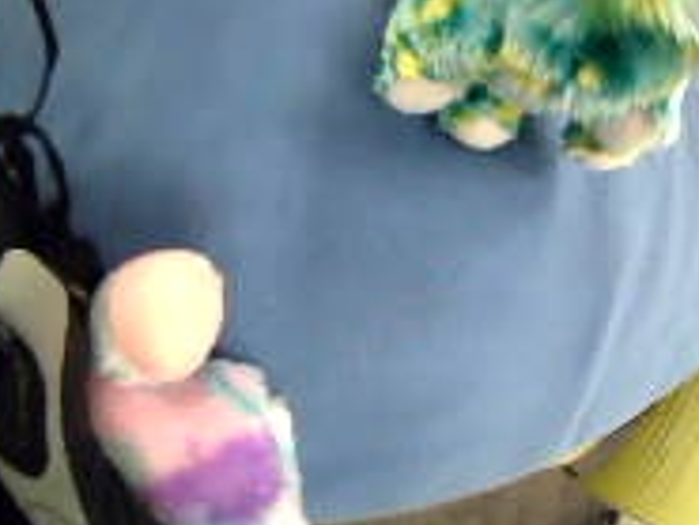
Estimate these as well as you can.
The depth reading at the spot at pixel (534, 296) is 9 cm.
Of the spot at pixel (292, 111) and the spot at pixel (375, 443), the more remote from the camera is the spot at pixel (375, 443).
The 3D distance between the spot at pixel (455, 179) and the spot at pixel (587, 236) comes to 6 cm.
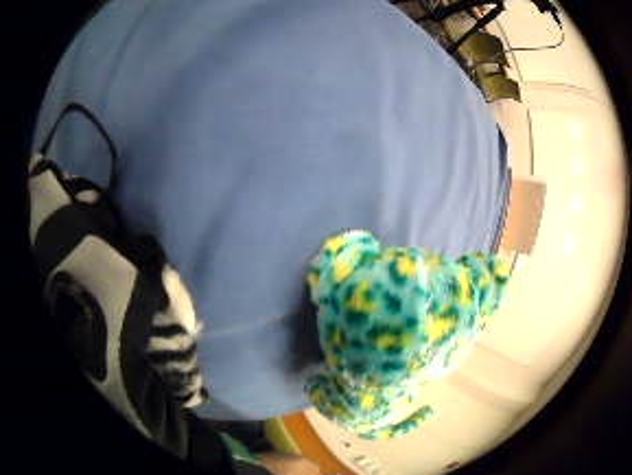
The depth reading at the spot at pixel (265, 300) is 7 cm.
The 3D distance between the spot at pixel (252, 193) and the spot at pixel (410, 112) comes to 9 cm.
